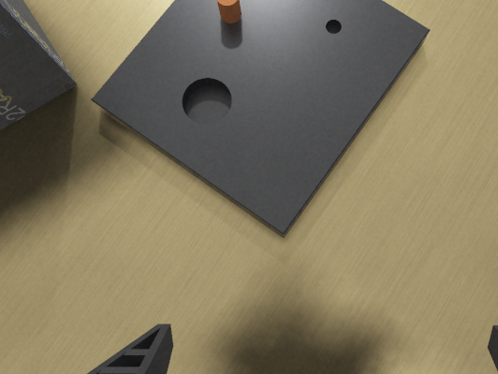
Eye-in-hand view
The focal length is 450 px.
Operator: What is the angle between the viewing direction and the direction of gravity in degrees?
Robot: 16 deg
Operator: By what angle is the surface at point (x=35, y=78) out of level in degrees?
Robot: 90 deg
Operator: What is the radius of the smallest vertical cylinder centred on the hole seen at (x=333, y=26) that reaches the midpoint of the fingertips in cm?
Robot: 12.5 cm
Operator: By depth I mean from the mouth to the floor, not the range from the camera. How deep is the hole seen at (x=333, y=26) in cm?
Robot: 0.4 cm
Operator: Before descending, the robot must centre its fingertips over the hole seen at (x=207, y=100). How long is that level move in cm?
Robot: 10.0 cm
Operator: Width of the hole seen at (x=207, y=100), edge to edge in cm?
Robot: 2.1 cm
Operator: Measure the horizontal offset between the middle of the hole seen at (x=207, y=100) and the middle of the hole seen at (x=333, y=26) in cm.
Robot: 6.4 cm
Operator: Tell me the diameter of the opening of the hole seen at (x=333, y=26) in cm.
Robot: 0.7 cm
